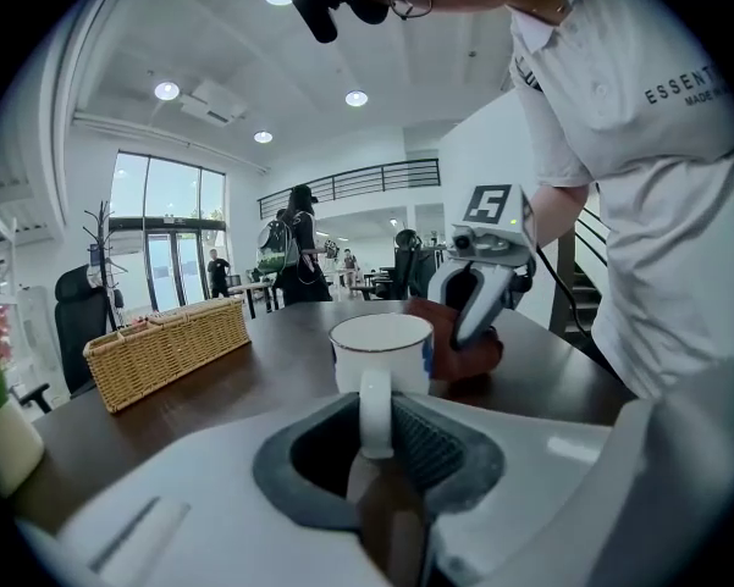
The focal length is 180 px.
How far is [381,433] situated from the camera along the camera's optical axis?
0.296ft

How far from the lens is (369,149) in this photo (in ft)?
14.075

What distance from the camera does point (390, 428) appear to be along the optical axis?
0.297 ft

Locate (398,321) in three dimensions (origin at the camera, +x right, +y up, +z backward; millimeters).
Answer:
(25, -22, -142)

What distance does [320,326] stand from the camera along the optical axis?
17.55 inches

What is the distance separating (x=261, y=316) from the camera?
0.587 m

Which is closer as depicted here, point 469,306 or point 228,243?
point 469,306

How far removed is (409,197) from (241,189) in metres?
5.147

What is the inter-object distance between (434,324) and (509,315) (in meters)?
0.357

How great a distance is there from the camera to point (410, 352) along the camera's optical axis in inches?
4.33

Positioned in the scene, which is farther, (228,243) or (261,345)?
(228,243)

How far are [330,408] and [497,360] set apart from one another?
19.5 centimetres

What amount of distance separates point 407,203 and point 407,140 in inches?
70.83

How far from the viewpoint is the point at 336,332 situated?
135mm

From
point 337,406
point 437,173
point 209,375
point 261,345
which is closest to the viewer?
point 337,406

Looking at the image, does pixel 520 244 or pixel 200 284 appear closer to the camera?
pixel 520 244

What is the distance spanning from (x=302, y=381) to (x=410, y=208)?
480.8cm

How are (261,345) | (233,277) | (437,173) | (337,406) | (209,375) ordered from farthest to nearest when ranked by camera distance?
(233,277) → (437,173) → (261,345) → (209,375) → (337,406)

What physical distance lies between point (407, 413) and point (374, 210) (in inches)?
197.76

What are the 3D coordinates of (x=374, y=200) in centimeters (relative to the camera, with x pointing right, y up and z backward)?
(18.5, 242.9, -452.5)

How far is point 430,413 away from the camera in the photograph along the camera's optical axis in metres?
0.073

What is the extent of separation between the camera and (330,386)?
0.208m

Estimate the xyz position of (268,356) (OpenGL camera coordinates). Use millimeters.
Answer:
(-177, -112, -295)
